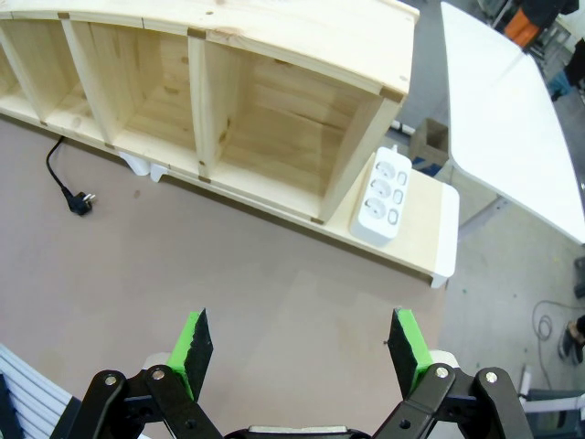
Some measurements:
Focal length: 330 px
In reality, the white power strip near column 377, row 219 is 7.3 cm wide.
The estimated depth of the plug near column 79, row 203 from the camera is 48.7 cm.
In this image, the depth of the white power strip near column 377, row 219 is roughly 50.2 cm.
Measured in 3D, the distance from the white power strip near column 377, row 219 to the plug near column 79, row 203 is 49.6 cm.
